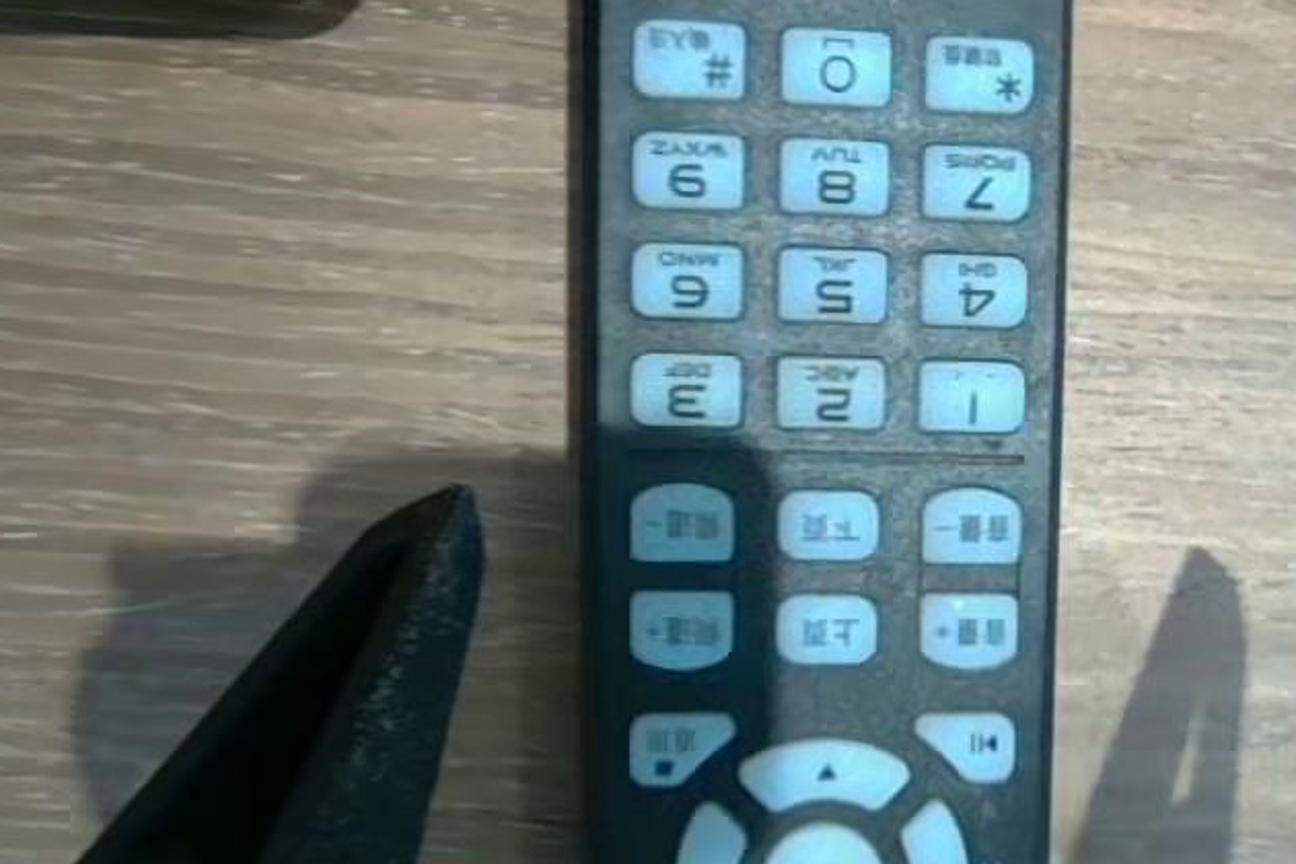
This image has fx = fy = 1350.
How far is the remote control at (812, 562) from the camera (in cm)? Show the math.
True size ≈ 4.8 cm
Endpoints: (580, 559), (1055, 567)
Apparent size = √((1055 − 580)² + (567 − 559)²) = 475 px
Distance = focal length × true size ÷ apparent size = 1350 × 4.8 ÷ 475 = 13.6 cm
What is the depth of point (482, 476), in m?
0.152
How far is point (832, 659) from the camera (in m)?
0.136
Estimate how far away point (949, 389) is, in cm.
13.6
